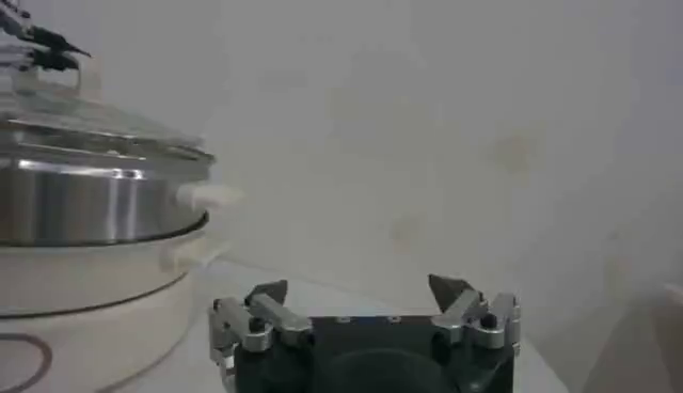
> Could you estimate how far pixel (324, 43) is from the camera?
59.5 cm from the camera.
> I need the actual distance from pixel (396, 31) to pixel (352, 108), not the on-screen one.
I'd say 14.4 cm.
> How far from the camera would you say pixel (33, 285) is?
It's about 25.2 cm away.
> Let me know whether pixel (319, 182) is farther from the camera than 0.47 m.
yes
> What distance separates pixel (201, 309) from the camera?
Around 49.9 cm.
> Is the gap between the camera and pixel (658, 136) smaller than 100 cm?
yes
